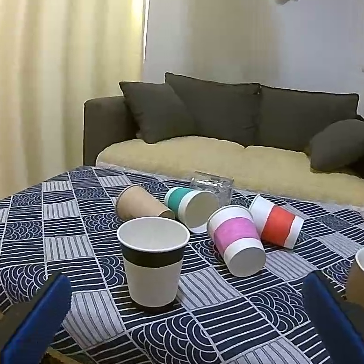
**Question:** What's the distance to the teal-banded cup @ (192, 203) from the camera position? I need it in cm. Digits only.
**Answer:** 47.7

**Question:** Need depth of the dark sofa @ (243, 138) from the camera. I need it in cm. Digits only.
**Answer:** 148.1

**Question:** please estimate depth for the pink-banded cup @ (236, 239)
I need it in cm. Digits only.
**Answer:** 37.3

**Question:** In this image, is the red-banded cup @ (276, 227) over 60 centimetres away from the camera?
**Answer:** No

